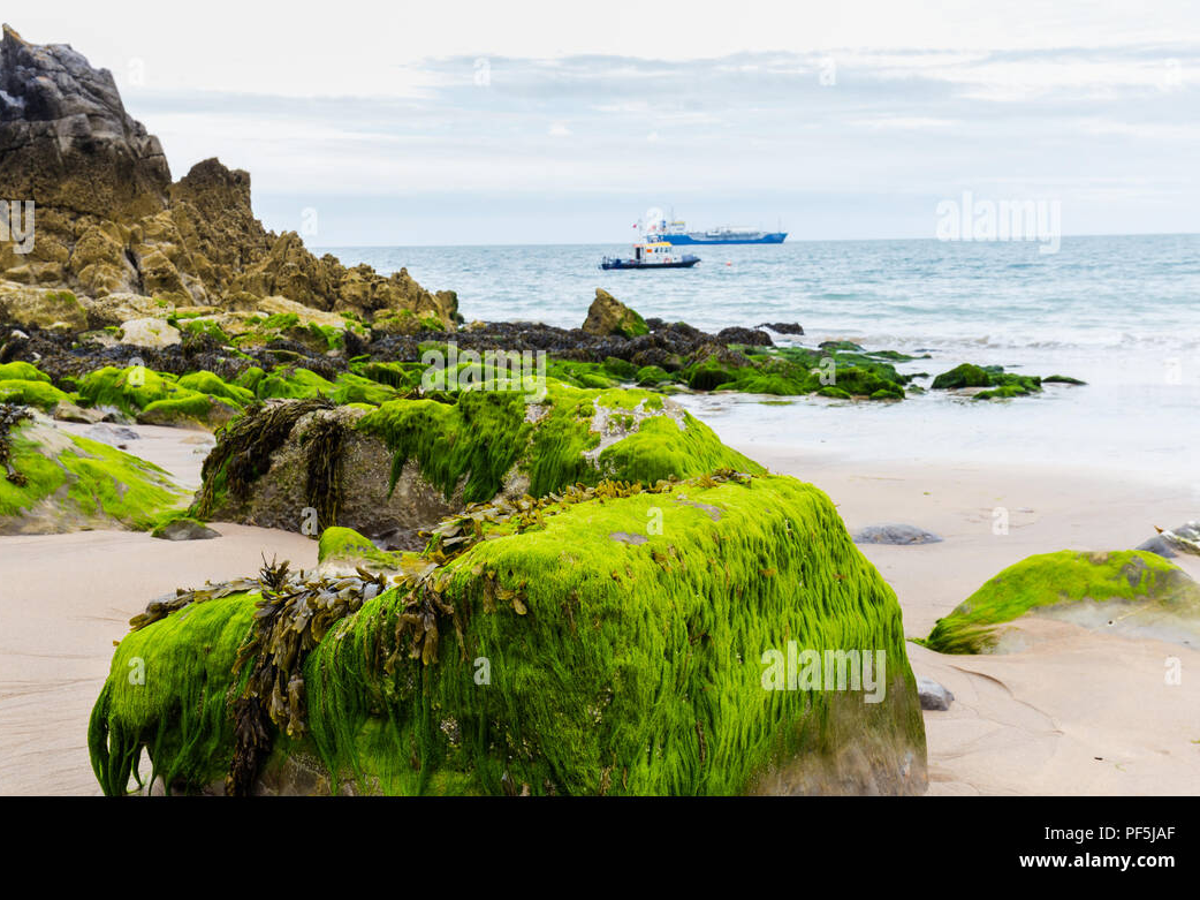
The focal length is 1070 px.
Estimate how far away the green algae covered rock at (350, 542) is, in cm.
557.0
